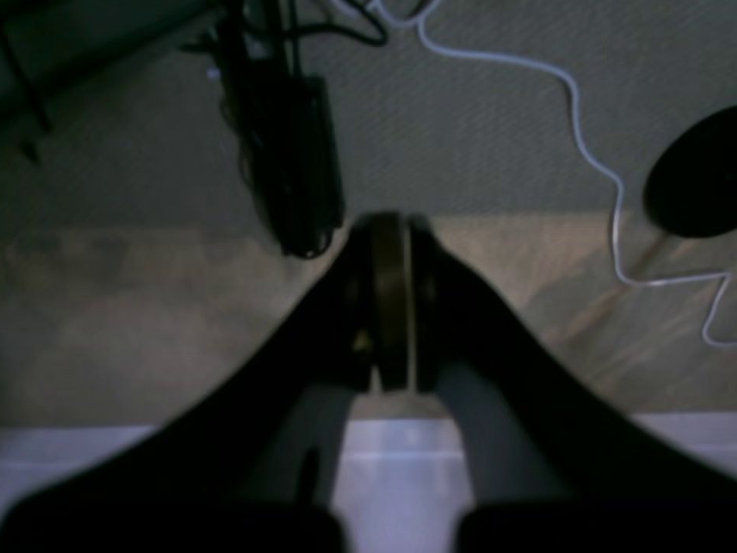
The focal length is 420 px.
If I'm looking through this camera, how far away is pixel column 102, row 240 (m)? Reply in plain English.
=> The z-distance from the camera to pixel column 102, row 240 is 0.675m.
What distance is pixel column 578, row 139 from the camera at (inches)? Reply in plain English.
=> The camera is separated from pixel column 578, row 139 by 20.5in.
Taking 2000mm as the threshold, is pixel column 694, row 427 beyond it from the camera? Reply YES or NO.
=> NO
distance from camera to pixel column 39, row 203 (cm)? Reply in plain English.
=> Measured from the camera, pixel column 39, row 203 is 63.6cm away.
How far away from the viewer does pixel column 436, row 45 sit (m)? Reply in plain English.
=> In camera coordinates, pixel column 436, row 45 has a depth of 0.464m.
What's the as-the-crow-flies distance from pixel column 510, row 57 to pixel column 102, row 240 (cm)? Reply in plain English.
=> In the real scene, pixel column 510, row 57 and pixel column 102, row 240 are separated by 62.9cm, point to point.
